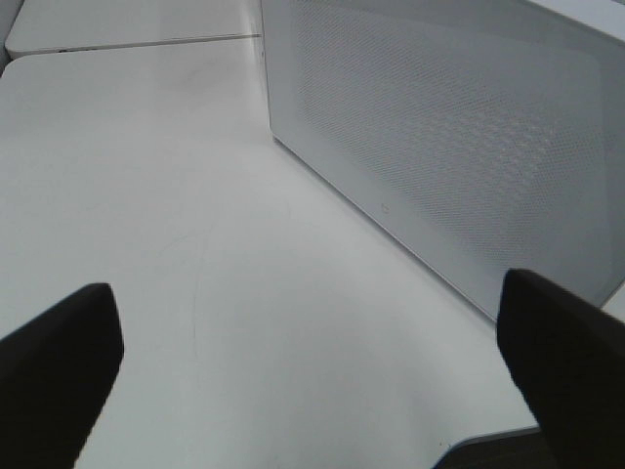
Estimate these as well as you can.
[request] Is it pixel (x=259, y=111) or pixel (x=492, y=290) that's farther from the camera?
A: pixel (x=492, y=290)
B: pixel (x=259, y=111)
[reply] B
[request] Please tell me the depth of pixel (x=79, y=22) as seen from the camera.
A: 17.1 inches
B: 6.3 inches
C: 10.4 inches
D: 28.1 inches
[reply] D
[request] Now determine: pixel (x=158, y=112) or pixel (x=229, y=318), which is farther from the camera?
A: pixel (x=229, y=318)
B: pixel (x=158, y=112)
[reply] B
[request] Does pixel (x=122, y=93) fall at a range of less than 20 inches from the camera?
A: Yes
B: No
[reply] B
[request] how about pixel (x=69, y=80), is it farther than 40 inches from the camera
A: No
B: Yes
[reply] A
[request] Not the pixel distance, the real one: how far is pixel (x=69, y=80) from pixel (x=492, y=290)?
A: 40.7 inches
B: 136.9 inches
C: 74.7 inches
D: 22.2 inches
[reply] D
